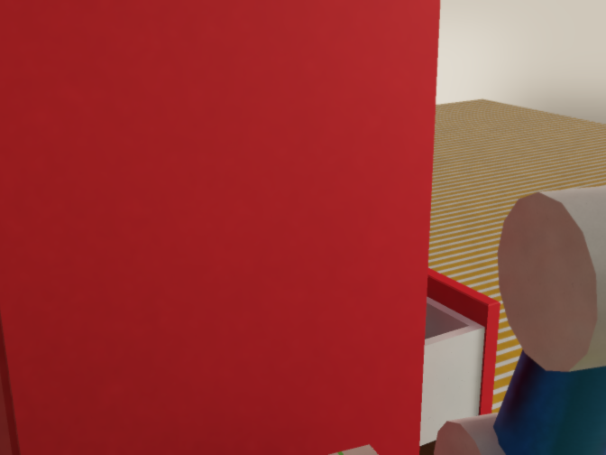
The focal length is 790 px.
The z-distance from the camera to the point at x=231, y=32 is 0.40 meters.
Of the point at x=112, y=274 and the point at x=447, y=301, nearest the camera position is the point at x=112, y=274.
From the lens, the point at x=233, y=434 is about 0.48 meters away.
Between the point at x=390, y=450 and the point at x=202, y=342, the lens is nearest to the point at x=202, y=342.
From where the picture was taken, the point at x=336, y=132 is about 0.46 meters away.
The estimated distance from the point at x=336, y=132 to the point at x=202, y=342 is 0.14 meters.
